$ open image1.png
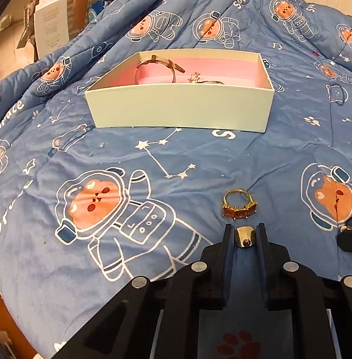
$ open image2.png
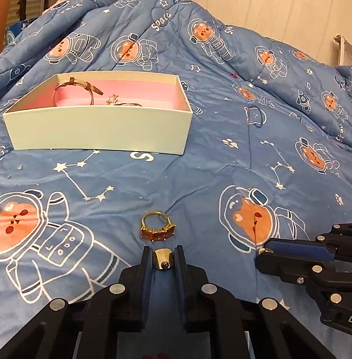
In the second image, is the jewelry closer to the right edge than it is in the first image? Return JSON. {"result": "no"}
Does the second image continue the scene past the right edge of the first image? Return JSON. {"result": "yes"}
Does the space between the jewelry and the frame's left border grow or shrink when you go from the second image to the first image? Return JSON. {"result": "grow"}
